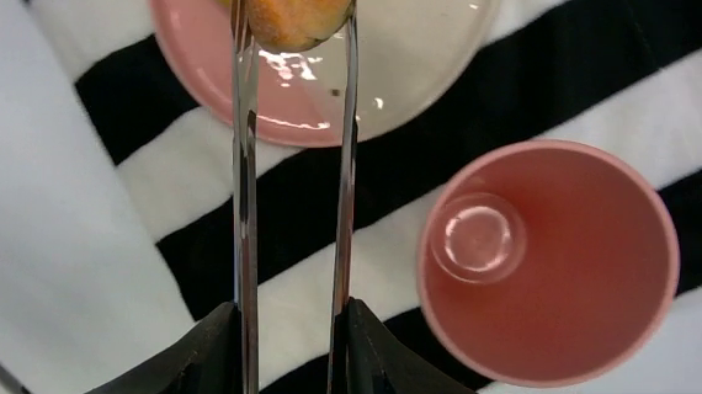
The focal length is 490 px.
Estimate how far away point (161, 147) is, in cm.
30.9
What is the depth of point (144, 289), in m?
0.33
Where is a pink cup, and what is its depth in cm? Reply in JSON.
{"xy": [549, 256], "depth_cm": 24.9}
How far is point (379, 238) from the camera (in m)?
0.29
